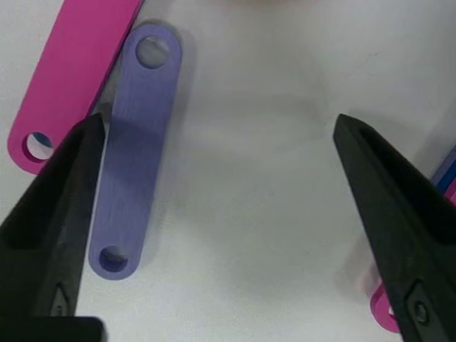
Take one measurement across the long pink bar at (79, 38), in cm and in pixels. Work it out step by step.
Actual size ≈ 2.0 cm
Opposite edges: (53, 26), (116, 55)
Size in pixels = √((116 - 53)² + (55 - 26)²) = 69 px
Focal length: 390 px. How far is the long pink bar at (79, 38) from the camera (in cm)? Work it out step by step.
Distance = focal length × actual size / size in pixels = 390 × 2.0 / 69 = 11.3 cm
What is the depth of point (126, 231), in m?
0.13
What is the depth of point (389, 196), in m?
0.09
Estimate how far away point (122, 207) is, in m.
0.13
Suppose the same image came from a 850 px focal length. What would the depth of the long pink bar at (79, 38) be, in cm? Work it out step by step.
Distance = focal length × actual size / size in pixels = 850 × 2.0 / 69 = 24.6 cm
